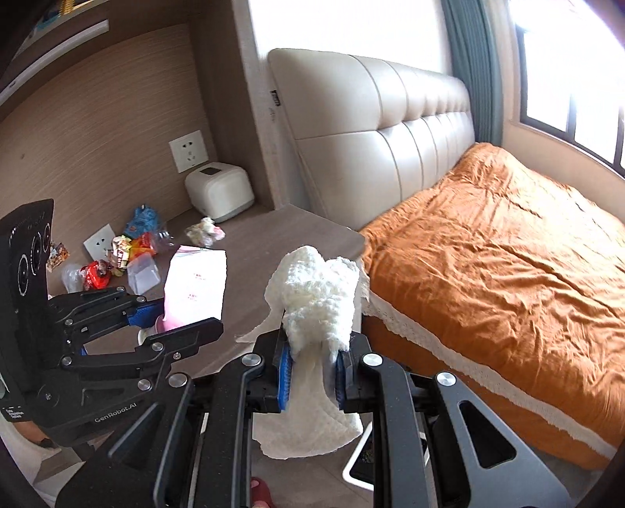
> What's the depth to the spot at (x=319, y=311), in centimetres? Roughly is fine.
9 centimetres.
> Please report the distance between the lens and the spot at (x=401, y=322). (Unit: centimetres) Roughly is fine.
64 centimetres.
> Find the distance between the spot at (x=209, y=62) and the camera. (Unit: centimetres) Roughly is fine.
34 centimetres.
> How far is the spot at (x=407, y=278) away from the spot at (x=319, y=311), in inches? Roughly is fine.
24 inches.
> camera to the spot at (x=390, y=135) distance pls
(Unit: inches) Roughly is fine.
28 inches.
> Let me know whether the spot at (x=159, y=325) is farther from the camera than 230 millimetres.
Nope.
